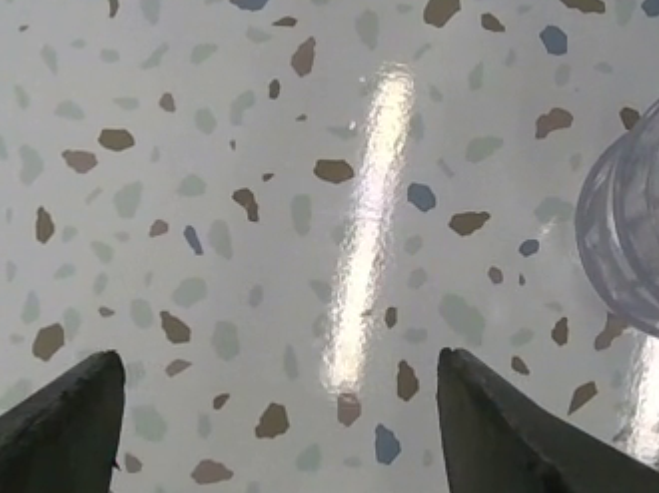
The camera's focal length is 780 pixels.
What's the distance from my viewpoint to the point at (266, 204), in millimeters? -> Roughly 396 millimeters.
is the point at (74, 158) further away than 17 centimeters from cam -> Yes.
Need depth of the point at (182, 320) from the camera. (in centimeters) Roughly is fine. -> Roughly 40 centimeters.
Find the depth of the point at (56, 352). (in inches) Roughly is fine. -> Roughly 16 inches.
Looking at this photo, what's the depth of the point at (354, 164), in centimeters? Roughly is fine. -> Roughly 39 centimeters.
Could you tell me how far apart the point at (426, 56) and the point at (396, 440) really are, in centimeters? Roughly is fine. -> Roughly 19 centimeters.
